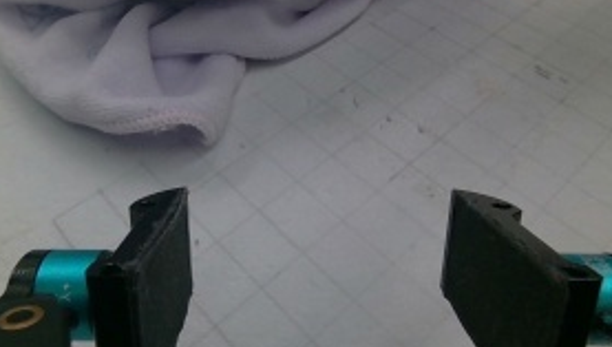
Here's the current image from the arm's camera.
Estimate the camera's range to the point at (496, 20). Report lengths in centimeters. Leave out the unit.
26.0
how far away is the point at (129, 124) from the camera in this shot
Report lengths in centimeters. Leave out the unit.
17.2
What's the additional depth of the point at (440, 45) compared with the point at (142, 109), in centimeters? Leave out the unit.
7.5
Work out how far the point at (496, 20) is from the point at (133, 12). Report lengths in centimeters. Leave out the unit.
18.1
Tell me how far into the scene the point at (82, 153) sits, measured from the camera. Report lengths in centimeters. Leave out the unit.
18.8
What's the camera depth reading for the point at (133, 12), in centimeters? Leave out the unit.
21.4
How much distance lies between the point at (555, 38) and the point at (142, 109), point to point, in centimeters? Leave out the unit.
20.6
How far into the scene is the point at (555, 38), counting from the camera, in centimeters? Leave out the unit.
25.3
